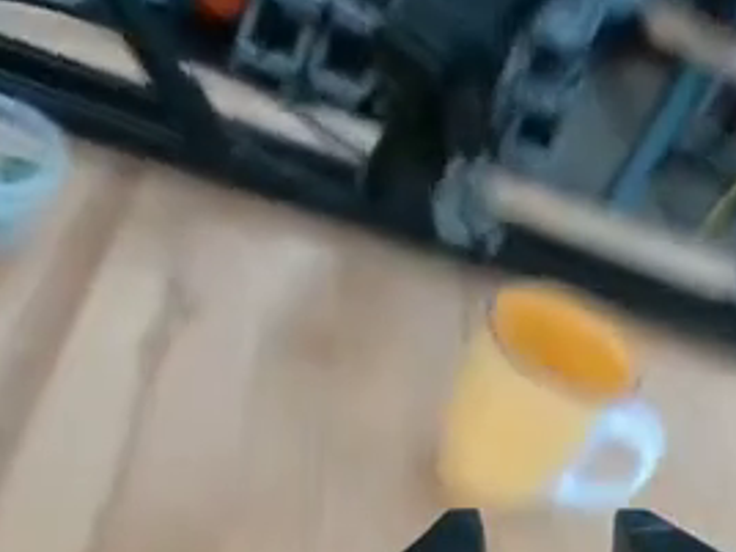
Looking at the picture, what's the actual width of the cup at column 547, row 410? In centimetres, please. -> 9.3cm.
